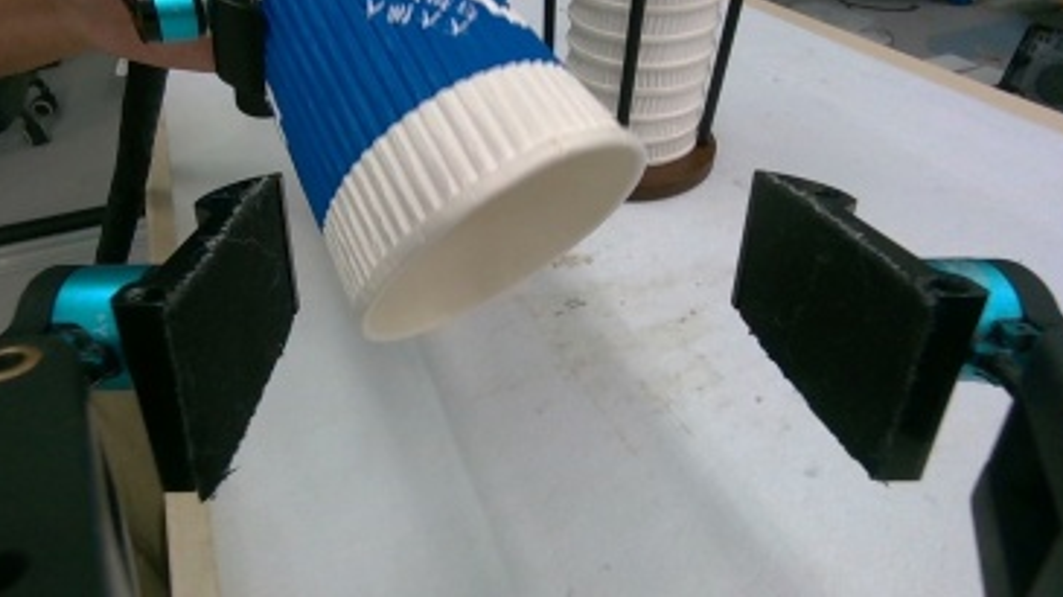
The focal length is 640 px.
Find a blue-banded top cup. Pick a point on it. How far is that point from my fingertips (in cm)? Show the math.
Where the fingertips would meet: pixel (516, 283), depth ≈ 11.2 cm
Blue-banded top cup: pixel (467, 164), depth ≈ 10.9 cm
Ahead = object depth - fingertip depth = 10.9 - 11.2 = -0.3 cm
Right of the fingertips ≈ -0.9 cm
Down from the fingertips ≈ -2.1 cm
Total distance = sqrt(ahead^2 + right^2 + down^2) = sqrt((-0.3)^2 + (-0.9)^2 + (-2.1)^2) = 2.3 cm
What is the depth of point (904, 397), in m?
0.073
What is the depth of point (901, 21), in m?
2.408
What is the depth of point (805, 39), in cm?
51.4
